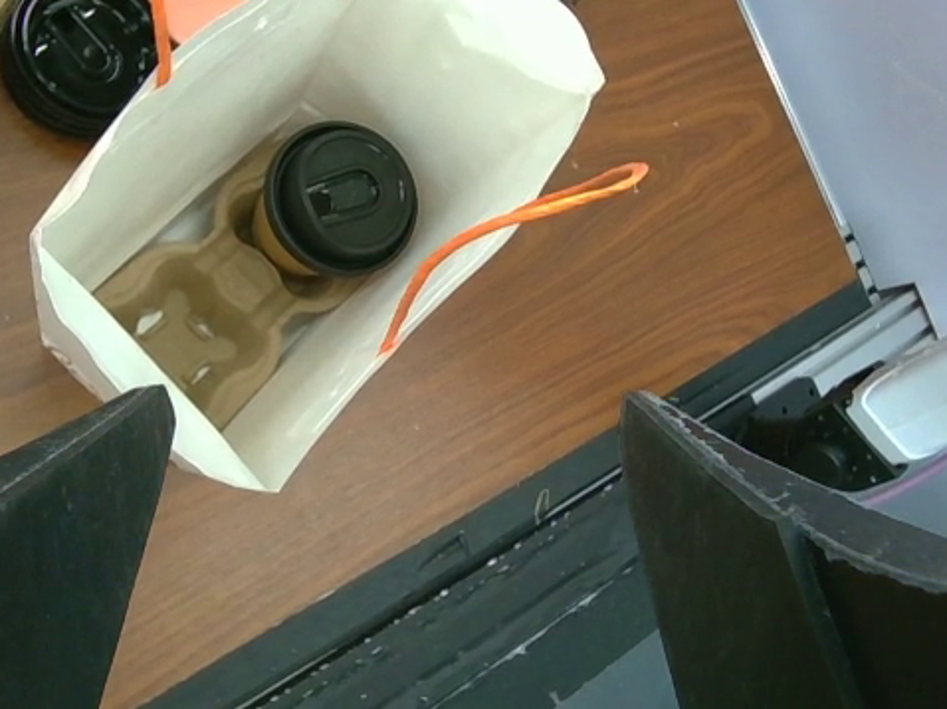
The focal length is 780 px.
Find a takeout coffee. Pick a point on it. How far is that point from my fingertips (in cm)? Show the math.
Where the fingertips would meet: pixel (391, 403), depth ≈ 14.8 cm
Takeout coffee: pixel (341, 197), depth ≈ 42.2 cm
Forward = object depth - fingertip depth = 42.2 - 14.8 = 27.4 cm
Right of the fingertips ≈ -4.3 cm
Down from the fingertips ≈ -6.7 cm
Straight-line distance = √(forward² + right² + down²) = √(27.4² + (-4.3)² + (-6.7)²) = 28.5 cm
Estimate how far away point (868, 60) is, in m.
0.764
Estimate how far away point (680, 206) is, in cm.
69.6
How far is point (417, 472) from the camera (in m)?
0.540
